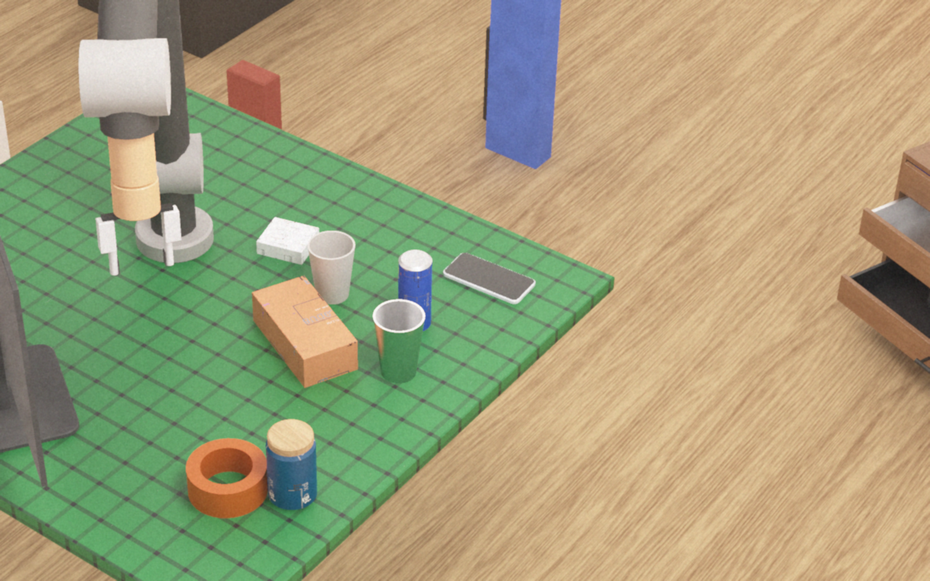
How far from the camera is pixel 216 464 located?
2.846 m

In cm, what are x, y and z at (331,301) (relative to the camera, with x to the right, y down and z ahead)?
(-21.7, 1.7, 316.8)

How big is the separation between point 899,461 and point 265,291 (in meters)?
1.688

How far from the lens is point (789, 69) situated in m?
5.406

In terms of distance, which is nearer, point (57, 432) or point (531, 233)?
point (57, 432)

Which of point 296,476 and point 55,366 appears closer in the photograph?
point 296,476

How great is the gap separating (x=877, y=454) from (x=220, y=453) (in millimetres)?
1842

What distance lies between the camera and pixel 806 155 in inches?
199.96

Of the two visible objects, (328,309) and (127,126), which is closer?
(127,126)

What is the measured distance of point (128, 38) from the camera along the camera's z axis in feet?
8.160

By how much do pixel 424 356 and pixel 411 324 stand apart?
7.9 centimetres

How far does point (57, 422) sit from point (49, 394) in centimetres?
6.5

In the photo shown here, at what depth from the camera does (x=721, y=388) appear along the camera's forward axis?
434.7 cm

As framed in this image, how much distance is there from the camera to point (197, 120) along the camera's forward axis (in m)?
3.584

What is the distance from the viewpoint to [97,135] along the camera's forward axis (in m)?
3.537

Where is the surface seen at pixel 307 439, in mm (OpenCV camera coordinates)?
(-222, 210, 2744)

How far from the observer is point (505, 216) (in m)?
4.832

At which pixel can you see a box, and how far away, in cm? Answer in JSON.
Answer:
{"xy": [286, 240], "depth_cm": 326.1}
